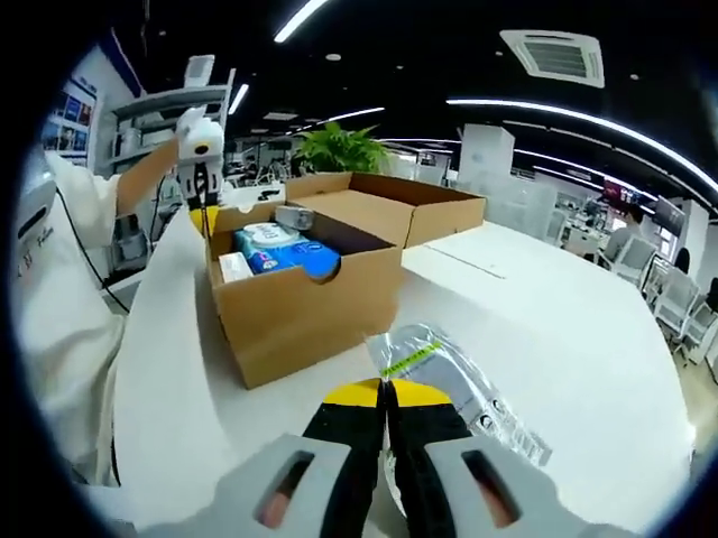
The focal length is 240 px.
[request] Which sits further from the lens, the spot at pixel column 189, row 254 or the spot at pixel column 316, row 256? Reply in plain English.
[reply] The spot at pixel column 189, row 254 is the farther one.
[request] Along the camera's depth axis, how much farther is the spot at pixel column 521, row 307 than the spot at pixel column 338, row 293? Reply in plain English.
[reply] 13.1 centimetres, approximately.
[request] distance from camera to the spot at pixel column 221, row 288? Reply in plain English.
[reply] That's 11.3 centimetres.
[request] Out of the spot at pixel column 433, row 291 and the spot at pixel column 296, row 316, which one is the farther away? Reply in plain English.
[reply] The spot at pixel column 433, row 291, it's more distant.
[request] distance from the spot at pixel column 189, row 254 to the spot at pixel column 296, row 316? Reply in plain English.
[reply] Roughly 38.7 centimetres in a straight line.
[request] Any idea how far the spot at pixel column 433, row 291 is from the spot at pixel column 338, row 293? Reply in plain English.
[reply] Estimated: 18.9 centimetres.
